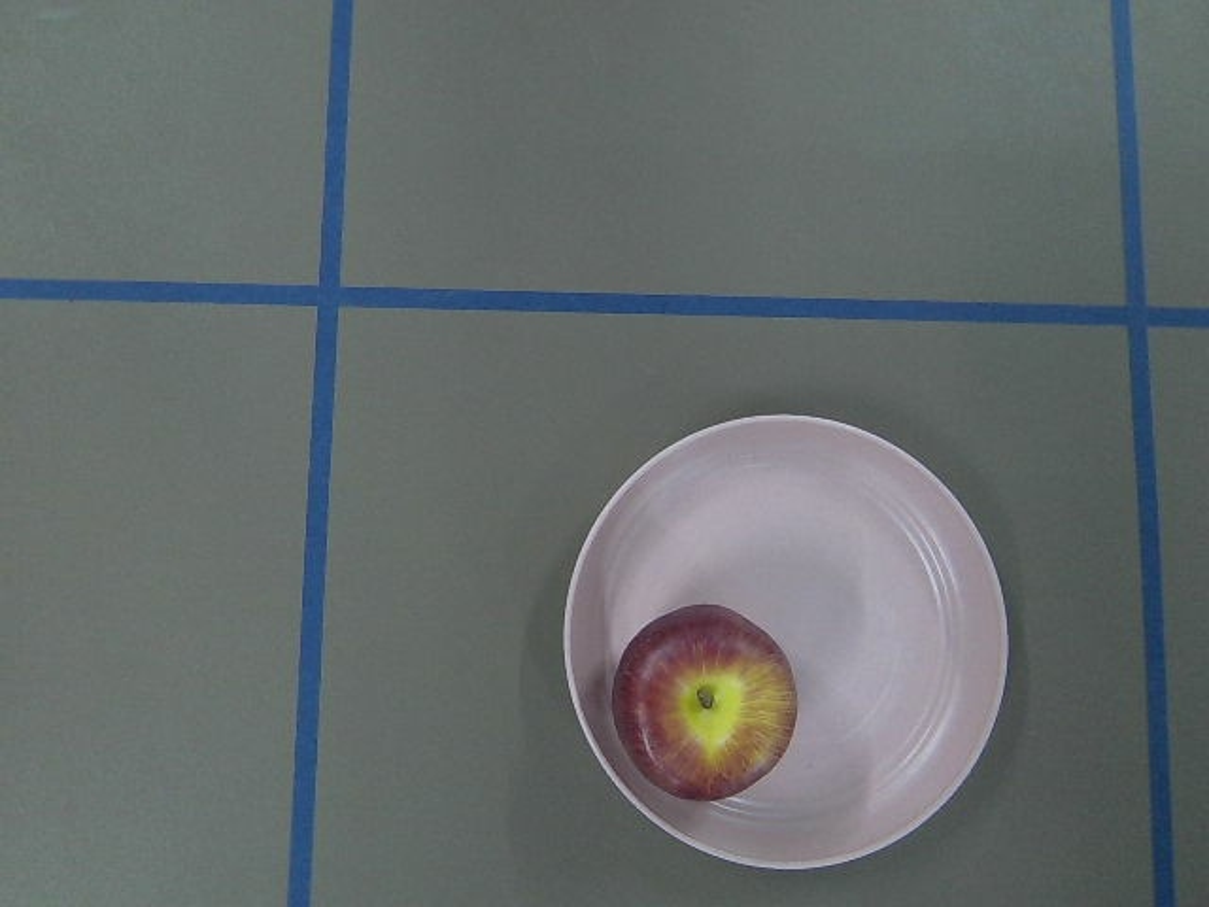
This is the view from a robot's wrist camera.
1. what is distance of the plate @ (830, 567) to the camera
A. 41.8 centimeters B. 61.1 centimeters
A
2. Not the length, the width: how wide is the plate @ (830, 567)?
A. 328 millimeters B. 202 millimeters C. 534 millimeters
B
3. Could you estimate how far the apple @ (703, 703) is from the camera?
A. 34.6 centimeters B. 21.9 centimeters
A
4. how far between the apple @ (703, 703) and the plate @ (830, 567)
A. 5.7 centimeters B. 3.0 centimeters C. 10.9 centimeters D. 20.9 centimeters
C
